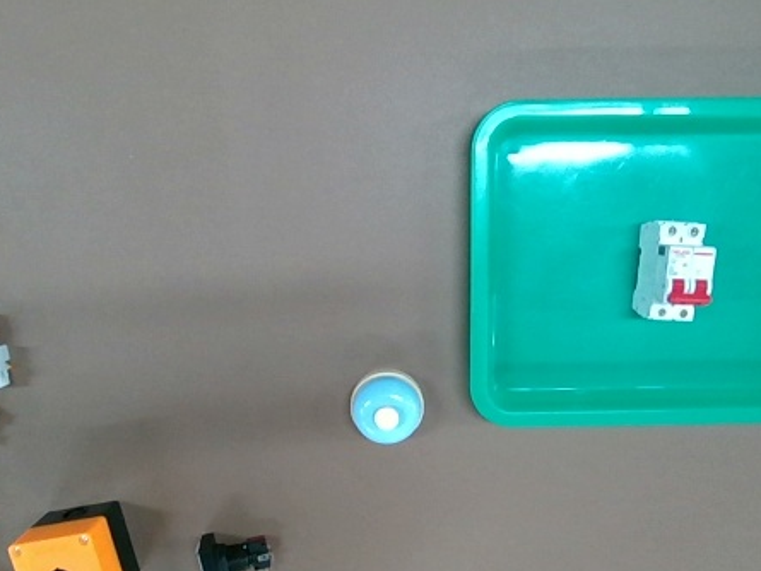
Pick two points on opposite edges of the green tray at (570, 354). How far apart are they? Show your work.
Actual size ≈ 26.5 cm
Edges: (680, 99), (685, 424)
Apparent size = √((685 − 680)² + (424 − 99)²) = 325 px
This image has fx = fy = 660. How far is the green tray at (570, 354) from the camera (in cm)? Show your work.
Depth = focal length × actual size / apparent size = 660 × 26.5 / 325 = 53.8 cm
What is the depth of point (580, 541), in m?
0.622
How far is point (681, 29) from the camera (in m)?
0.519
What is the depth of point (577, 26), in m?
0.518
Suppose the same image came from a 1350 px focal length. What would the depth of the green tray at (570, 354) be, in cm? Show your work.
Depth = focal length × actual size / apparent size = 1350 × 26.5 / 325 = 110.1 cm
